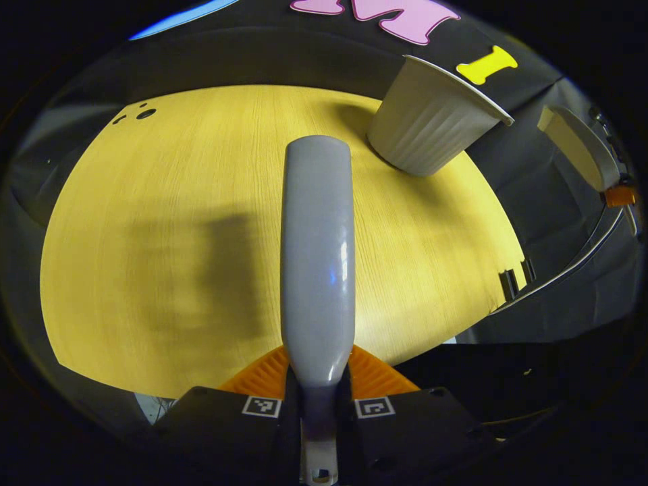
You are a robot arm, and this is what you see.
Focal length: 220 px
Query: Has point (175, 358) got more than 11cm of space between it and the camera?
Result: yep
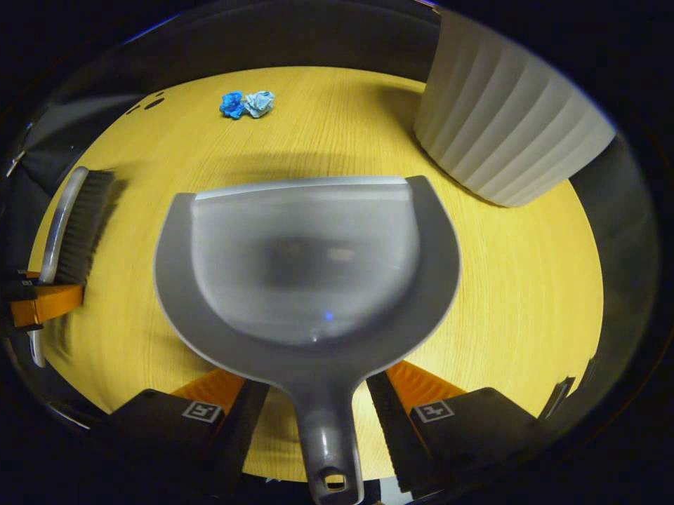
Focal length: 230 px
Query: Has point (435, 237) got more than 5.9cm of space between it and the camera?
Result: yep
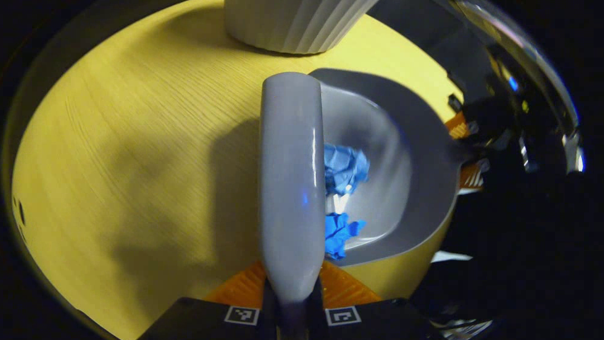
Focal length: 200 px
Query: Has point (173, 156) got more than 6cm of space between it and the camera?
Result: yep
